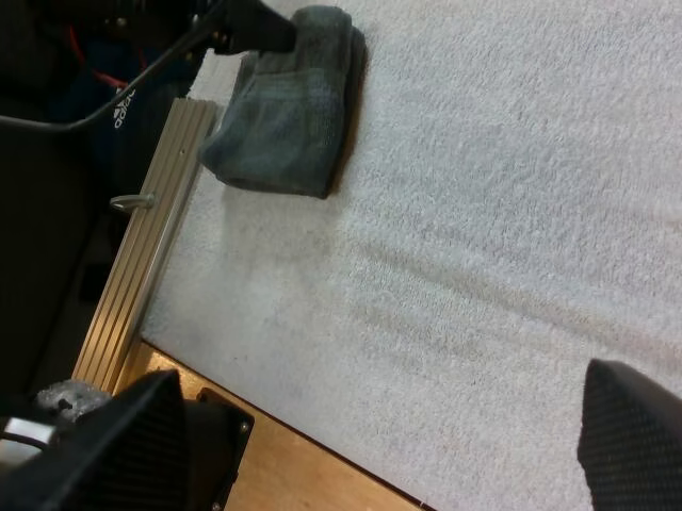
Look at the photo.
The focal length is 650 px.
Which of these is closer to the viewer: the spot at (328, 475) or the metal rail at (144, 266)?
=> the spot at (328, 475)
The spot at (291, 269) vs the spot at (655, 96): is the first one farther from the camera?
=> yes
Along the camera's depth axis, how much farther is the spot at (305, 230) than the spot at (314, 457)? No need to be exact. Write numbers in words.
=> eight centimetres
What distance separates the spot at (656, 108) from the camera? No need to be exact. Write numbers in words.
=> thirty-seven centimetres
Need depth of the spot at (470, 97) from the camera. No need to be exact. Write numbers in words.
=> forty-seven centimetres
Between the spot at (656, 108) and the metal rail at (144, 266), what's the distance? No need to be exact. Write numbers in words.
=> fifty-five centimetres
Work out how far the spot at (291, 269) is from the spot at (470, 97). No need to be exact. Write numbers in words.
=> twenty-one centimetres
